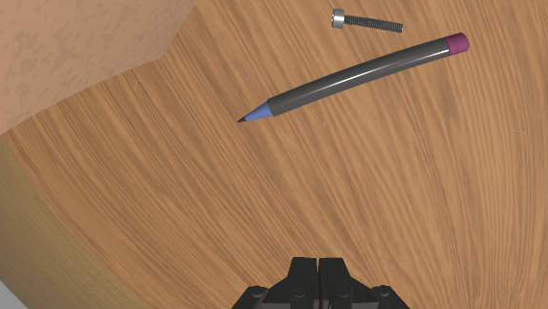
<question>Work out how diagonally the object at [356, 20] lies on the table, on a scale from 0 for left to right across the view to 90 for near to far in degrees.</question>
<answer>2</answer>
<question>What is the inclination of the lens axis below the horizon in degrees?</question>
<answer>62</answer>
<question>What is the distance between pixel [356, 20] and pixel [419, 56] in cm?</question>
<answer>3.5</answer>
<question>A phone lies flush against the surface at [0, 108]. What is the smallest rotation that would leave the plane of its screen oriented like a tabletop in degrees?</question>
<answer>90</answer>
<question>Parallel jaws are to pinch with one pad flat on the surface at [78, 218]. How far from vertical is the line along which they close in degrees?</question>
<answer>0</answer>
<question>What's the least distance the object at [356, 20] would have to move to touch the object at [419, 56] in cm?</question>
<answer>0.8</answer>
